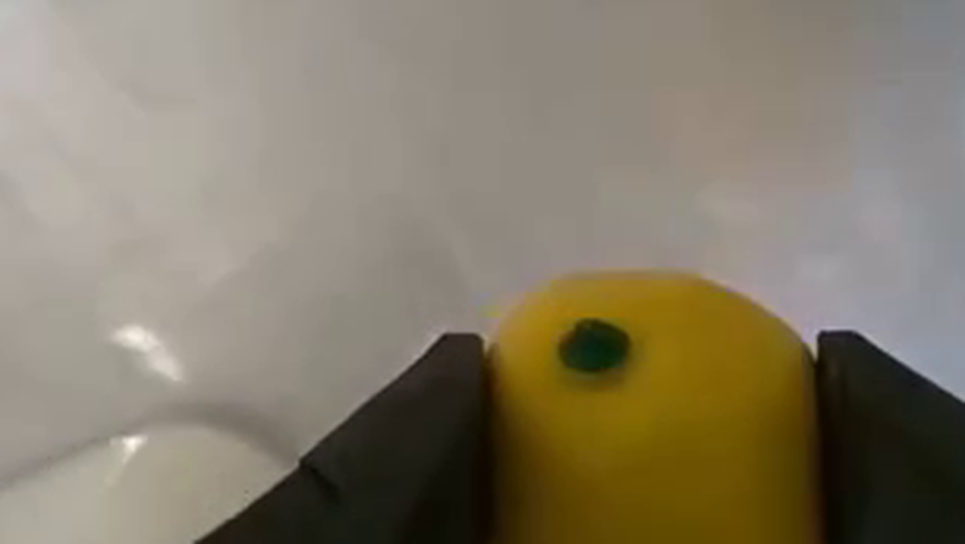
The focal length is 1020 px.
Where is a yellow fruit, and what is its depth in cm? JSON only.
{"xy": [652, 463], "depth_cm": 8.7}
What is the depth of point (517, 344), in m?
0.098
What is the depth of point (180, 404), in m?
0.219
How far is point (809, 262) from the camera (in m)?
0.160
